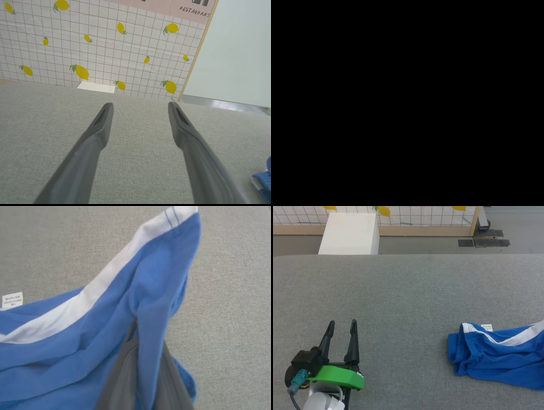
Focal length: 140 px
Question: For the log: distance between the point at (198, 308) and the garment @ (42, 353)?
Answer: 6.8 inches.

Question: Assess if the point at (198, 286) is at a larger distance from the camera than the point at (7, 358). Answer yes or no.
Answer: Yes.

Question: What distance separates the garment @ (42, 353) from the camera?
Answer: 5.2 inches.

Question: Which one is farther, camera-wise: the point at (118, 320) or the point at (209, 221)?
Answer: The point at (209, 221).

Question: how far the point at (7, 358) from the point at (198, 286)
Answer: 8.6 inches.

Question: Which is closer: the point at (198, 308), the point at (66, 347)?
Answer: The point at (66, 347).

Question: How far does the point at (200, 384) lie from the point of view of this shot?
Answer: 5.6 inches.

